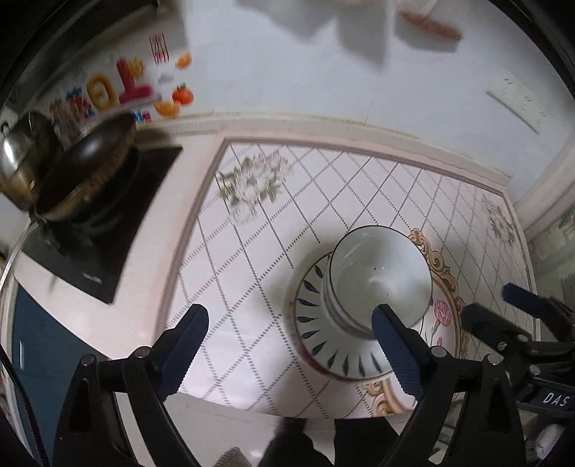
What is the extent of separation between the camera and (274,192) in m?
0.403

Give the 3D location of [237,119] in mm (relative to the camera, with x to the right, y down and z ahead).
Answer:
(-128, -303, 470)

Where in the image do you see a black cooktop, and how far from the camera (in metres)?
(119, 230), 0.360 metres

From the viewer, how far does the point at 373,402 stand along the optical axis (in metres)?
0.238

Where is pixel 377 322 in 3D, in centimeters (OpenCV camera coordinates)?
(4.6, 4.1, 10.3)

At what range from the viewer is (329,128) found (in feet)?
1.535

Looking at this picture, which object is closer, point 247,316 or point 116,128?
point 247,316

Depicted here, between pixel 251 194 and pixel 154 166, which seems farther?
pixel 154 166

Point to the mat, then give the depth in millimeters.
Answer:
[252, 269], 333 millimeters

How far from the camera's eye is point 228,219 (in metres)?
0.375

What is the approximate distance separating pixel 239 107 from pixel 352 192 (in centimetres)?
33.8

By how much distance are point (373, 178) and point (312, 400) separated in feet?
1.380

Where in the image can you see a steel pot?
[18, 144]

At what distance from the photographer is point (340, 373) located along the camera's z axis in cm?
22.6

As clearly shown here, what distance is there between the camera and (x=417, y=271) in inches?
8.20

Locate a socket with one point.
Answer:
[518,101]

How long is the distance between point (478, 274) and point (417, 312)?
11.81 inches

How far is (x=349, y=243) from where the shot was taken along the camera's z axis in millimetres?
222

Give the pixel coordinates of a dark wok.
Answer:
[90, 172]

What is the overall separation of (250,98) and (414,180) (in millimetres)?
420

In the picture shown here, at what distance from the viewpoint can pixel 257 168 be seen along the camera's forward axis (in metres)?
0.433

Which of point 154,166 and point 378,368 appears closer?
point 378,368
